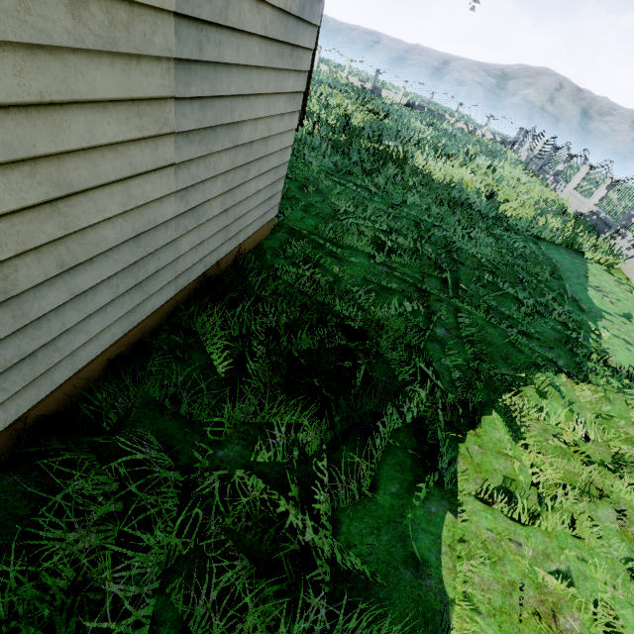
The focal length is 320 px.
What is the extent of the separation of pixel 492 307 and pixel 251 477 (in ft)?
19.6

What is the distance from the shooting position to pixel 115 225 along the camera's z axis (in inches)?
96.6

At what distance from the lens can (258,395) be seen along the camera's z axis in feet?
11.5

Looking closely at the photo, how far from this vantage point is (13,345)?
6.81ft

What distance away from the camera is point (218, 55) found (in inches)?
107

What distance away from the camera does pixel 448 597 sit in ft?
8.68

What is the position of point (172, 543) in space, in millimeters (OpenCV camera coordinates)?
(-1034, 1623, 2273)

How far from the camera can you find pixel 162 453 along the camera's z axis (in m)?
2.76

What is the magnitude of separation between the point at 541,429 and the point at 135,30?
5.93 meters

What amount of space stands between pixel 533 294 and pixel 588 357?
2057mm

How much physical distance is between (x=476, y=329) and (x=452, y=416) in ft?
7.94

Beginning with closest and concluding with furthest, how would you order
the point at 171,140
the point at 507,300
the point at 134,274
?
1. the point at 171,140
2. the point at 134,274
3. the point at 507,300

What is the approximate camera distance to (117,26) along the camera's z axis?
1833 mm

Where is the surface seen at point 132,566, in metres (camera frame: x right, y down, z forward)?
(-1.22, 1.65, 2.09)

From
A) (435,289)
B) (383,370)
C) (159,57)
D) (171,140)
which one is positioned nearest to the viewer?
(159,57)

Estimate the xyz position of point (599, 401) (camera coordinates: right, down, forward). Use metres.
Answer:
(4.61, 1.38, 5.17)

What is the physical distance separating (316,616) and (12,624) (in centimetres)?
180

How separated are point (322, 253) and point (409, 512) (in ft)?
14.9

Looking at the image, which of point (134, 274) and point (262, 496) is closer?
point (262, 496)

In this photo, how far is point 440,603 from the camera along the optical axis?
8.53 feet

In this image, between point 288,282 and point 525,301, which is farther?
point 525,301

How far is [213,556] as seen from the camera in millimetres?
2402
